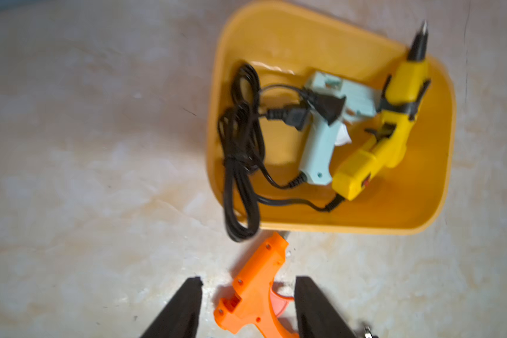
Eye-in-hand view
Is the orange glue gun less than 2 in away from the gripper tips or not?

no

